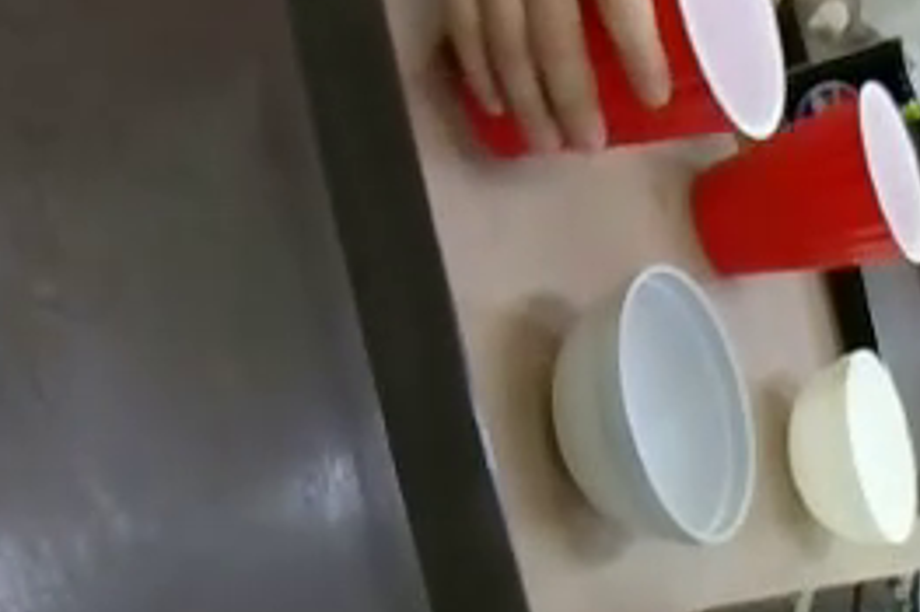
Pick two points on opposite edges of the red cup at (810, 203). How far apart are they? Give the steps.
Actual span ≈ 7.2 cm
Endpoints: (802, 123), (817, 269)
Span in pixels = sqrt((817 - 802)^2 + (269 - 123)^2) = 147 px
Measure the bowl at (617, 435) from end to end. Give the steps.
Actual span ≈ 10.6 cm
Endpoints: (654, 267), (654, 533)
Span in pixels = 533 - 267 = 266 px
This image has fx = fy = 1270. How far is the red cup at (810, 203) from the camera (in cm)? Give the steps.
Distance from the camera = focal length * actual span / span in pixels = 1270 * 7.2 / 147 = 62.2 cm
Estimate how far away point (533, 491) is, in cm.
47.4
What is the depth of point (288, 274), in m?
0.384
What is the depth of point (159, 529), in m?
0.325
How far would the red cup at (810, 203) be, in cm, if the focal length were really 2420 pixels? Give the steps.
Distance from the camera = focal length * actual span / span in pixels = 2420 * 7.2 / 147 = 118.5 cm
